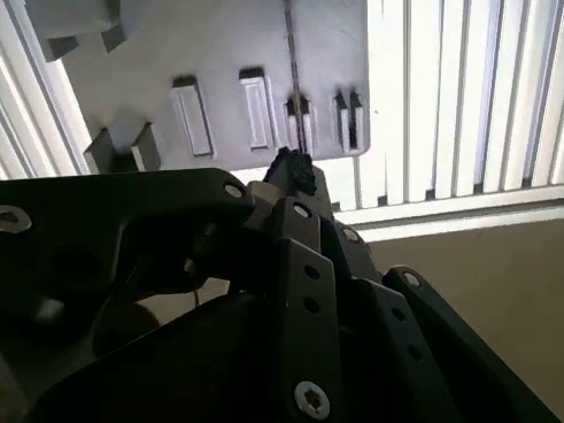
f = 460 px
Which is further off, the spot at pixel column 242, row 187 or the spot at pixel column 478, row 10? The spot at pixel column 478, row 10.
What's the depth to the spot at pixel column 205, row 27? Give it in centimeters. Approx. 29.3 centimeters.
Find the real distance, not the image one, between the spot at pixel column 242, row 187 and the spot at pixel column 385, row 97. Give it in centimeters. Approx. 24.5 centimeters.
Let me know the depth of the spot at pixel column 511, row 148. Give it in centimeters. Approx. 35.3 centimeters.
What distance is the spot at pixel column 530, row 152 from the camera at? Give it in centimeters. Approx. 36.2 centimeters.
